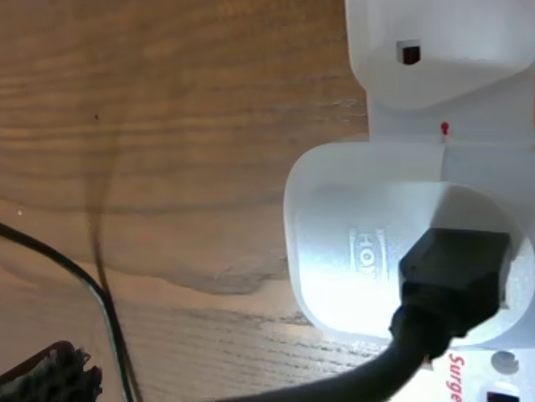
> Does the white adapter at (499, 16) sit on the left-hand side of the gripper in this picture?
no
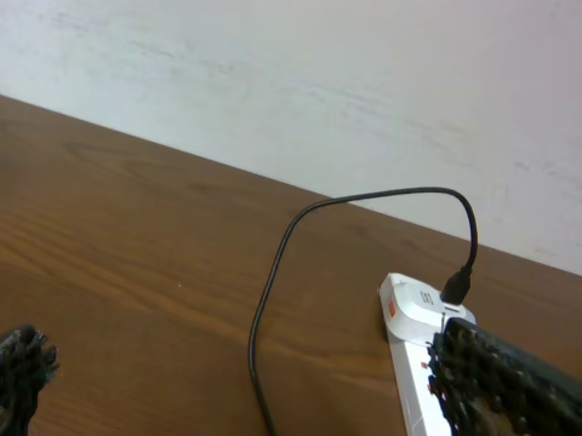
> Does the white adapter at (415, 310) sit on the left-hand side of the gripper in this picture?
no
